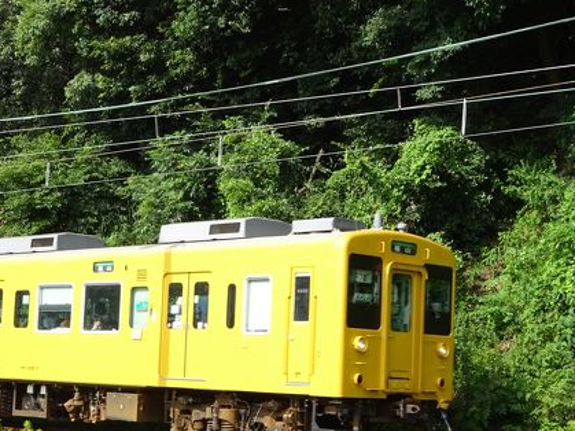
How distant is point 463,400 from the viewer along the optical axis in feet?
50.6

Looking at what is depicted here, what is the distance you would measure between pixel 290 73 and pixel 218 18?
1.96 metres

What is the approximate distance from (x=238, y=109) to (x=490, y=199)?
6.95 meters

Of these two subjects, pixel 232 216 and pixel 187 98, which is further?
pixel 187 98

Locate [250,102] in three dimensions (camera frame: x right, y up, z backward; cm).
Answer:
(-80, 245, -2402)

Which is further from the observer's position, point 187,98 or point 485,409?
point 187,98

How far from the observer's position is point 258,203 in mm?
20801

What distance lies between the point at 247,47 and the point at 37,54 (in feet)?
19.9

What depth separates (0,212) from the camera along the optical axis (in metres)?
27.8

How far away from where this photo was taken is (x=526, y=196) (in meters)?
19.1

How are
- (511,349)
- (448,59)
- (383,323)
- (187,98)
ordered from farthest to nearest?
(187,98) → (448,59) → (511,349) → (383,323)

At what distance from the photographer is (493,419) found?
1548 cm

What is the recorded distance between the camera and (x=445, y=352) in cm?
1451

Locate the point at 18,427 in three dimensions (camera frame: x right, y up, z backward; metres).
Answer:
(-4.54, -3.58, -18.50)

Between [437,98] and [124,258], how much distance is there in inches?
294

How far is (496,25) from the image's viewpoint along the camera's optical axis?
20.5 metres

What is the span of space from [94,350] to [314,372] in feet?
13.6

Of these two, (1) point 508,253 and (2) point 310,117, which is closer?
(1) point 508,253

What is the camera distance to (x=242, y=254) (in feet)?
46.9

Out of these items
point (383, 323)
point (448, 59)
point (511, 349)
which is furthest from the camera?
point (448, 59)

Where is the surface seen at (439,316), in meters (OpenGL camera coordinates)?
(1.99, -1.32, -14.62)

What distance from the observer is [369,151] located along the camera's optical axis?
21.3 meters

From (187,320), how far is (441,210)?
6.41m
